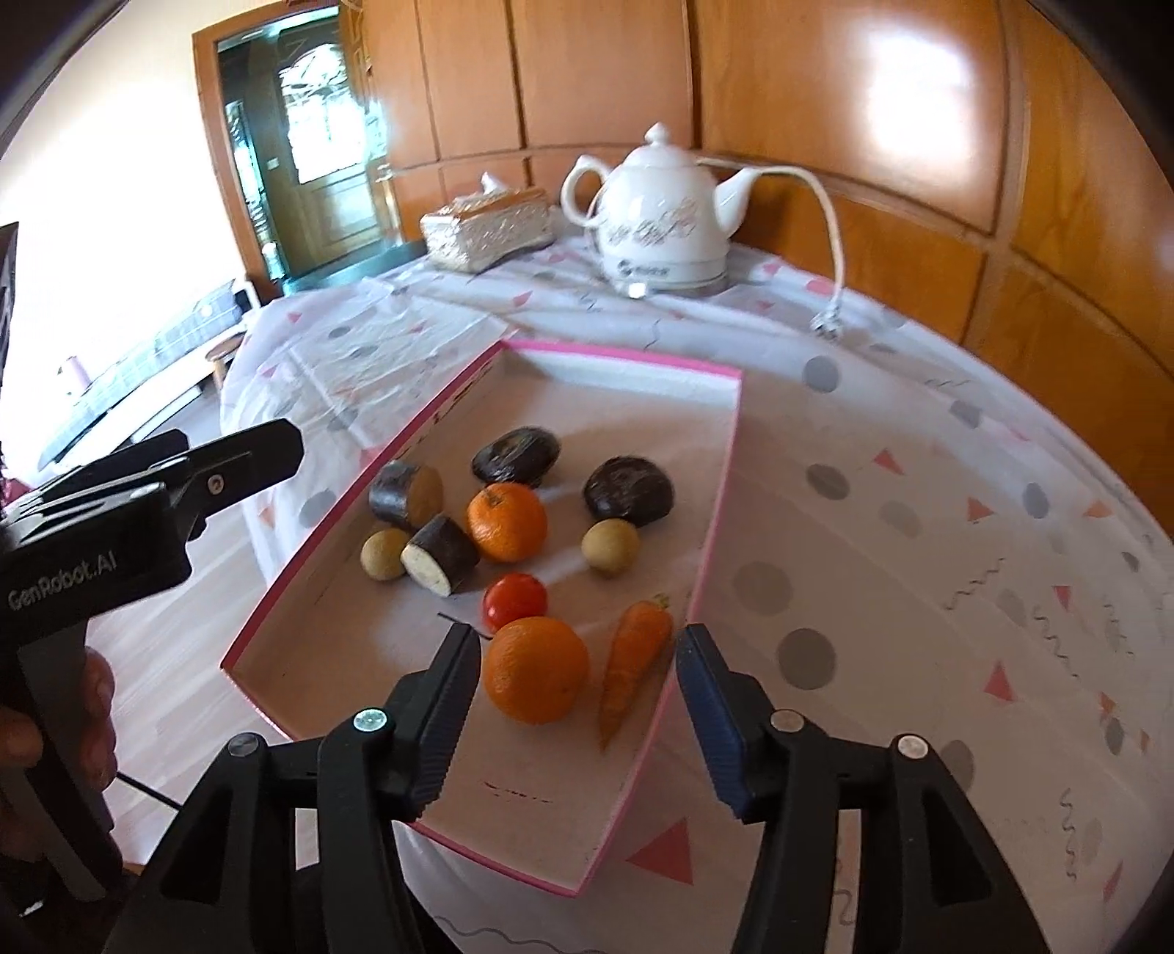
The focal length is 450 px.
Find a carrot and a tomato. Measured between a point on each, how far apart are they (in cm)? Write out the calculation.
Carrot: at (632, 652), depth ≈ 16.8 cm
Tomato: at (515, 599), depth ≈ 17.9 cm
Gap in the image plane ≈ 5.0 cm
Depth gap = 17.9 - 16.8 = 1.1 cm
Straight-line distance = sqrt(gap in the image plane^2 + depth gap^2) = sqrt(5.0^2 + 1.1^2) = 5.1 cm
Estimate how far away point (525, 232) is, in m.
0.572
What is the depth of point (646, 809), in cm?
14.1
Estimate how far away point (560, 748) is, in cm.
15.9
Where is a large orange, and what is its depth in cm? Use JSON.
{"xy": [535, 668], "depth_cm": 14.5}
